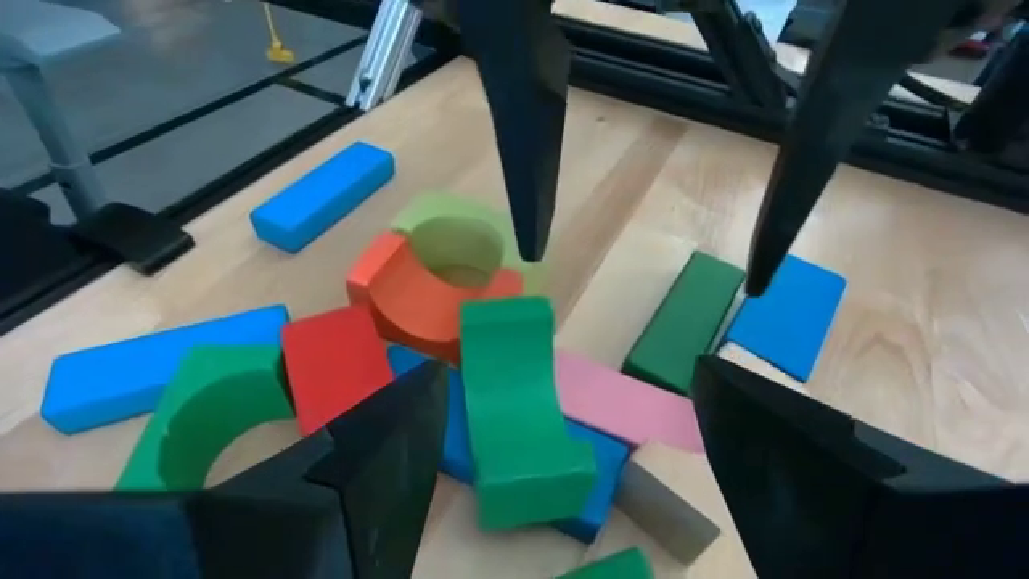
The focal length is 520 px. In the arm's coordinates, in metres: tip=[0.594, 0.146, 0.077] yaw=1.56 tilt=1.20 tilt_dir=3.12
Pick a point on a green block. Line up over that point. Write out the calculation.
Green block: pixel (534, 465)
Going straight down, the gripper lands at: (555, 460)
Error right in the picture ~ -0.005 m
Error up in the picture ~ -0.001 m
Picture right, in the arm's axes = (cos(yaw), sin(yaw)) = (cos(1.56), sin(1.56)) = (0.011, 1.000)
Picture up, in the arm's axes = (-sin(yaw), cos(yaw)) = (-1.000, 0.011)
Move = error right * picture right + error up * picture up = -0.005 * (0.011, 1.000) + (-0.001) * (-1.000, 0.011) = (0.001, -0.005) m
New position = tip + move = (0.594, 0.146) + (0.001, -0.005) = (0.595, 0.141) m
Length of the move = sqrt(0.001**2 + (-0.005)**2) = 0.005 m
Lined up before the move (within 0.02 m)? 0.005 < 0.02, so yes
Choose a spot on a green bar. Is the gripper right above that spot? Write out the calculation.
Green bar: pixel (631, 557)
Going straight down, the gripper lands at: (555, 460)
Error right in the picture ~ 0.021 m
Error up in the picture ~ -0.014 m
Picture right, in the arm's axes = (cos(yaw), sin(yaw)) = (cos(1.56), sin(1.56)) = (0.011, 1.000)
Picture up, in the arm's axes = (-sin(yaw), cos(yaw)) = (-1.000, 0.011)
Move = error right * picture right + error up * picture up = 0.021 * (0.011, 1.000) + (-0.014) * (-1.000, 0.011) = (0.014, 0.021) m
New position = tip + move = (0.594, 0.146) + (0.014, 0.021) = (0.608, 0.167) m
Length of the move = sqrt(0.014**2 + 0.021**2) = 0.025 m
Lined up (within 0.02 m)? 0.025 >= 0.02, so no
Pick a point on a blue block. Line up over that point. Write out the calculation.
Blue block: pixel (315, 201)
Going straight down, the gripper lands at: (555, 460)
Error right in the picture ~ -0.104 m
Error up in the picture ~ 0.139 m
Picture right, in the arm's axes = (cos(yaw), sin(yaw)) = (cos(1.56), sin(1.56)) = (0.011, 1.000)
Picture up, in the arm's axes = (-sin(yaw), cos(yaw)) = (-1.000, 0.011)
Move = error right * picture right + error up * picture up = -0.104 * (0.011, 1.000) + 0.139 * (-1.000, 0.011) = (-0.140, -0.102) m
New position = tip + move = (0.594, 0.146) + (-0.140, -0.102) = (0.454, 0.044) m
Length of the move = sqrt((-0.140)**2 + (-0.102)**2) = 0.173 m
Lined up before the move (within 0.02 m)? 0.173 >= 0.02, so no
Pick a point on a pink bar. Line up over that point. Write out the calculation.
Pink bar: pixel (634, 410)
Going straight down, the gripper lands at: (555, 460)
Error right in the picture ~ 0.030 m
Error up in the picture ~ 0.033 m
Picture right, in the arm's axes = (cos(yaw), sin(yaw)) = (cos(1.56), sin(1.56)) = (0.011, 1.000)
Picture up, in the arm's axes = (-sin(yaw), cos(yaw)) = (-1.000, 0.011)
Move = error right * picture right + error up * picture up = 0.030 * (0.011, 1.000) + 0.033 * (-1.000, 0.011) = (-0.033, 0.030) m
New position = tip + move = (0.594, 0.146) + (-0.033, 0.030) = (0.561, 0.176) m
Length of the move = sqrt((-0.033)**2 + 0.030**2) = 0.045 m
Lined up before the move (within 0.02 m)? 0.045 >= 0.02, so no
